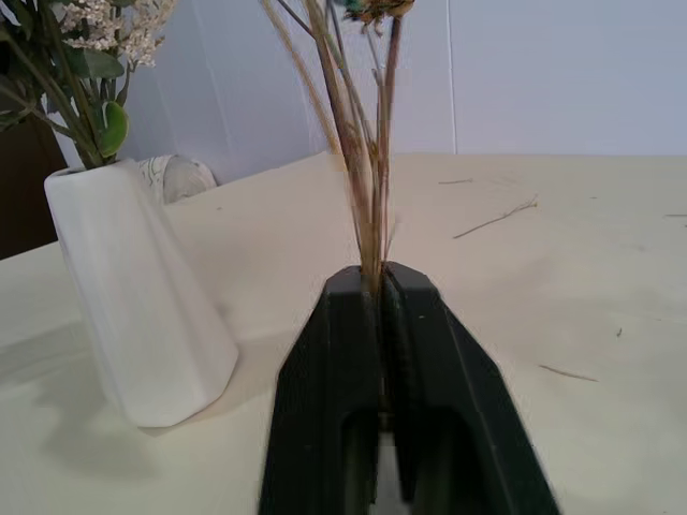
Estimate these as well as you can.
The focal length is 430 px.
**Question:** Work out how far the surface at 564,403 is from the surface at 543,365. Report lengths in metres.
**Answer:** 0.030 metres

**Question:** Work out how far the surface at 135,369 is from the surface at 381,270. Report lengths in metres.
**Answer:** 0.179 metres

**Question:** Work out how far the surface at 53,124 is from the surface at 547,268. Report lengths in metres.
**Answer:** 0.332 metres

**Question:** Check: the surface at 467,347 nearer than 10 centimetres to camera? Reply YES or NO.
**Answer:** YES

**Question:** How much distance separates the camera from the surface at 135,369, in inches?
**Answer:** 8.5 inches

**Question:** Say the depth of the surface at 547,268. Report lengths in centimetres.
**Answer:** 33.4 centimetres

